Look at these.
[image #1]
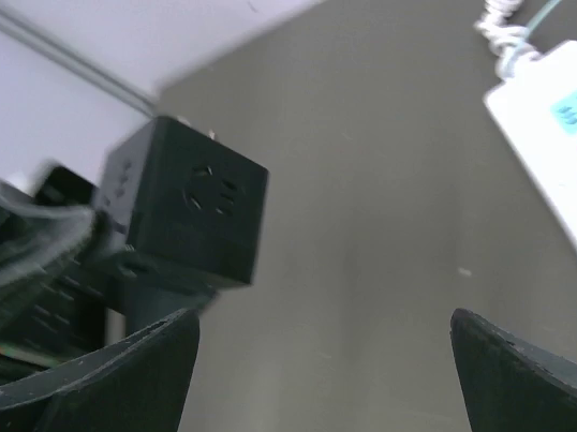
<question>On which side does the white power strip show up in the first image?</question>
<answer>right</answer>
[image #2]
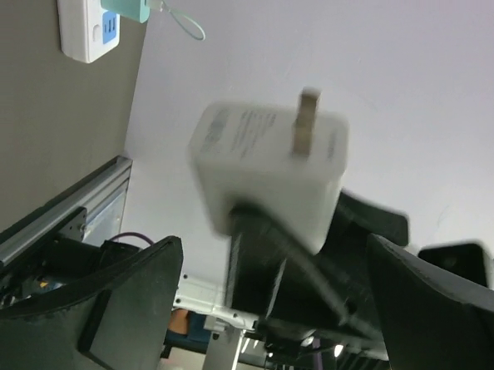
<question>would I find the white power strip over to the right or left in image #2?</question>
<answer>left</answer>
